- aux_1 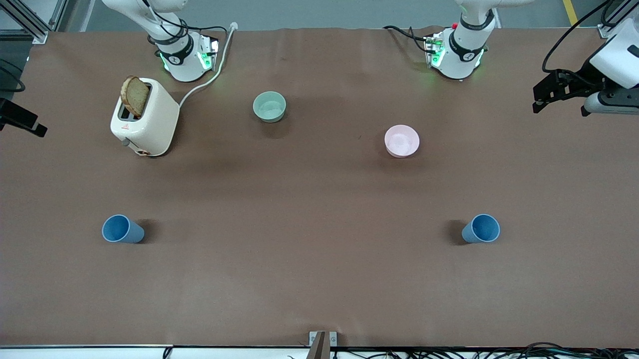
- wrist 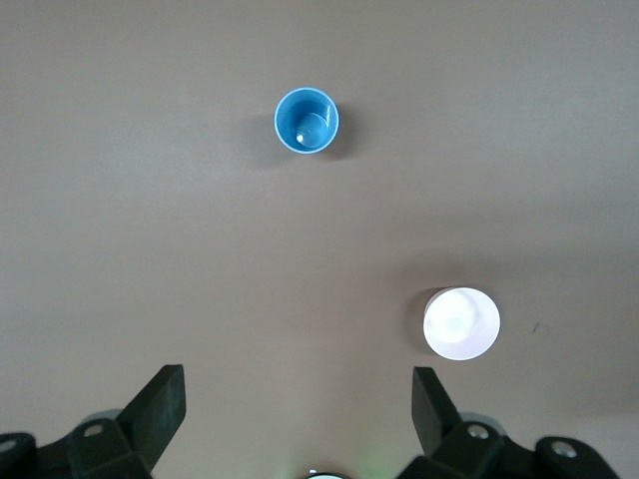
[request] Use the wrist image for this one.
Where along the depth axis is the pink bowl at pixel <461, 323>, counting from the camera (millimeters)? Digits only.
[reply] 631
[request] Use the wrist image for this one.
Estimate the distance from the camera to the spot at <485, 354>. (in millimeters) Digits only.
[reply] 650
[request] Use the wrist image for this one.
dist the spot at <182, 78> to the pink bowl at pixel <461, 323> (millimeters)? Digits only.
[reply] 585
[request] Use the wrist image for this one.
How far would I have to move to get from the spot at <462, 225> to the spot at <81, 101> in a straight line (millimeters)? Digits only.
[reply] 625
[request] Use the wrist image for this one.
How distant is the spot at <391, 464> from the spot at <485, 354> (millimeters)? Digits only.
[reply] 259
